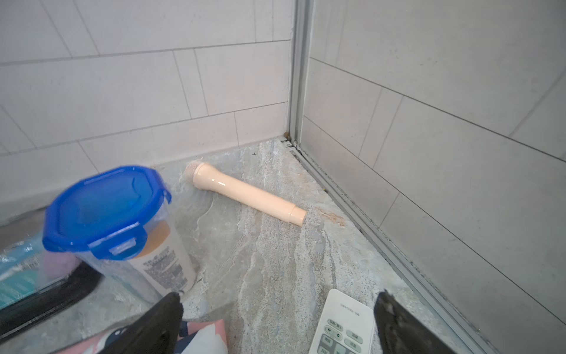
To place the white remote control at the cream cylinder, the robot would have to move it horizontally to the left in the image.
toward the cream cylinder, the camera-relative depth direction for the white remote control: farther
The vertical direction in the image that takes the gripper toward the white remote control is down.
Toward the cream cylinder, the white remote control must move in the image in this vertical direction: up.
